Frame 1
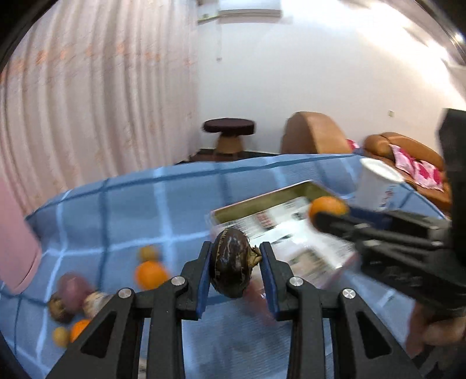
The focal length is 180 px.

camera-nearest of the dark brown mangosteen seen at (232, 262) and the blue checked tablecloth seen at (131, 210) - The dark brown mangosteen.
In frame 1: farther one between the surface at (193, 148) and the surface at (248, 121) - The surface at (193, 148).
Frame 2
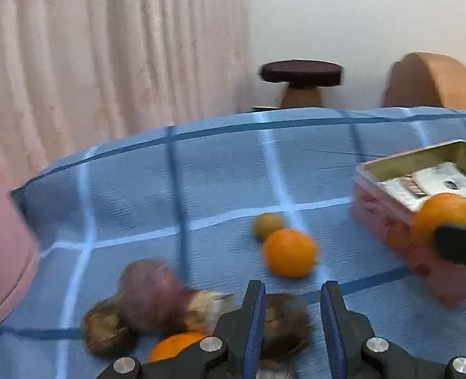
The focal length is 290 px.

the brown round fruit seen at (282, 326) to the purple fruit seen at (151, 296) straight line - 0.08 meters.
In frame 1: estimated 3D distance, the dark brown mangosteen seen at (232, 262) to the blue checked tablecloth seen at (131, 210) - 0.22 meters.
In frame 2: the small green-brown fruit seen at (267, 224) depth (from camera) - 0.23 meters.
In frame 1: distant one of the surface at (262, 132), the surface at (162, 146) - The surface at (262, 132).
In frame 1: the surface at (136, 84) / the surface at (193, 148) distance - 1.37 meters.
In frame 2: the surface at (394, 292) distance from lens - 0.18 meters.
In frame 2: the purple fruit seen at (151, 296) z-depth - 0.16 meters.
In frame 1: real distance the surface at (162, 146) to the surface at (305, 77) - 1.98 meters.
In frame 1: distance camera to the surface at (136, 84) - 1.06 meters.
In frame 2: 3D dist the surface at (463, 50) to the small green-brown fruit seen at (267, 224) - 2.67 meters.
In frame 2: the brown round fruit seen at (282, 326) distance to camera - 0.15 meters.
